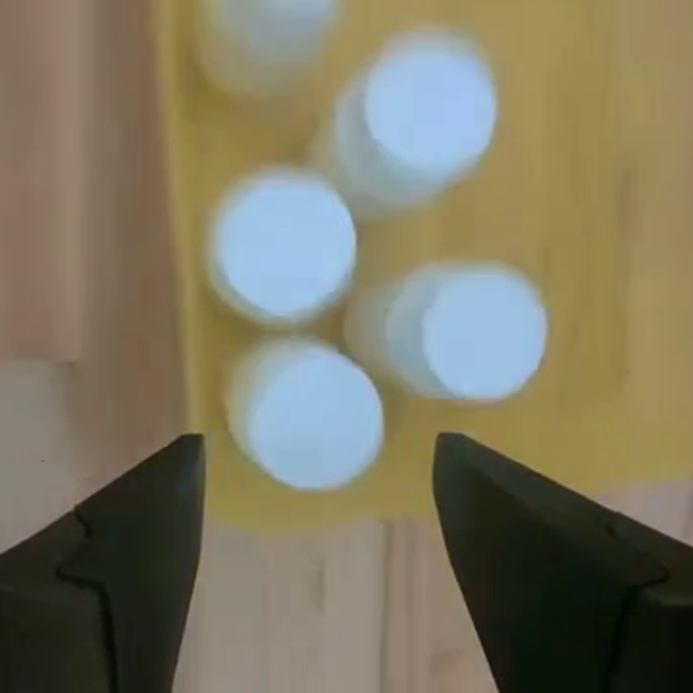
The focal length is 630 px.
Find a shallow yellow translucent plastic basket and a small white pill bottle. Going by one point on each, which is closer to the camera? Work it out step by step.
Shallow yellow translucent plastic basket: pixel (630, 195), depth ≈ 25.0 cm
Small white pill bottle: pixel (449, 328), depth ≈ 16.9 cm
Compare the depths: 16.9 < 25.0
Closer: small white pill bottle
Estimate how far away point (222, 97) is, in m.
0.225
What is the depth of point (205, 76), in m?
0.223
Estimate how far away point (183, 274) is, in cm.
22.9
